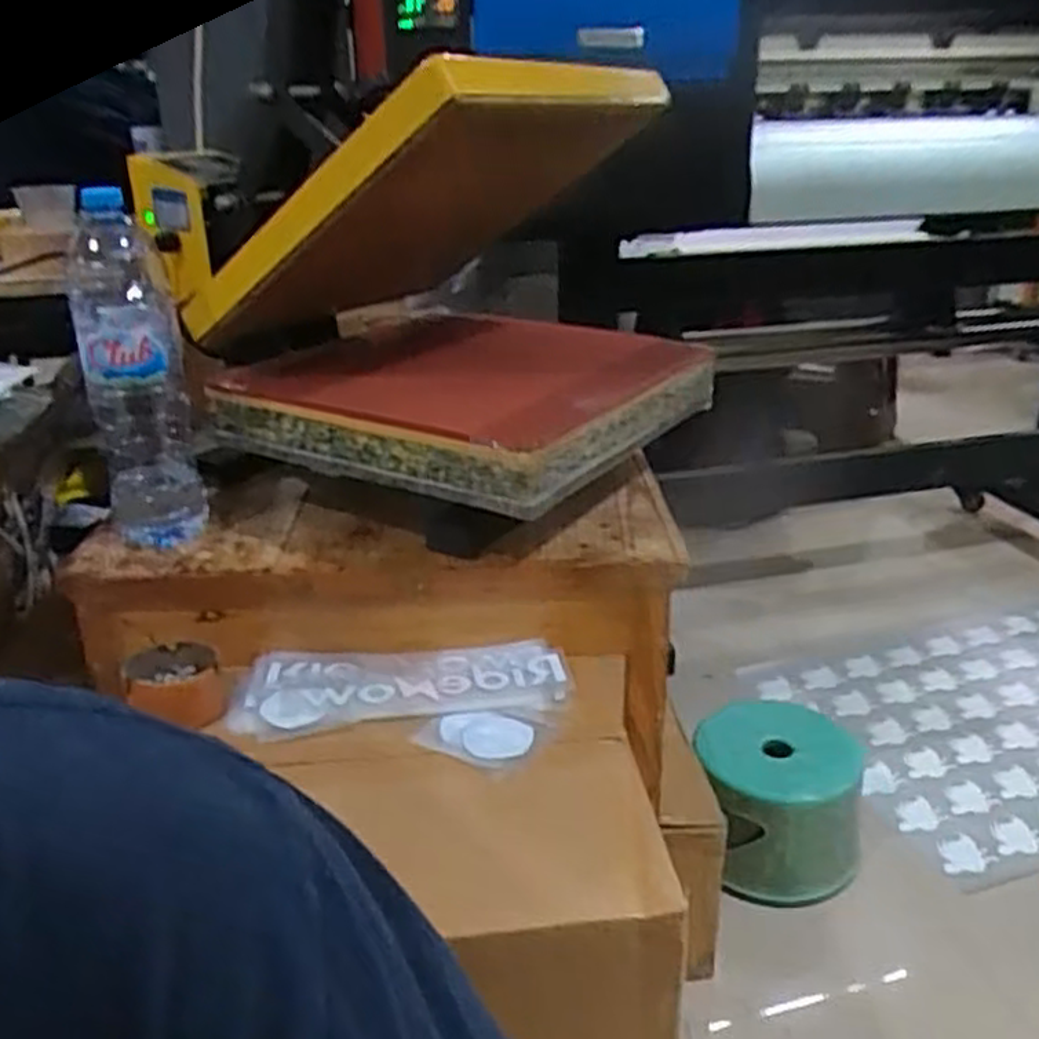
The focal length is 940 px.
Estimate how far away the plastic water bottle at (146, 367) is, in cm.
86.8
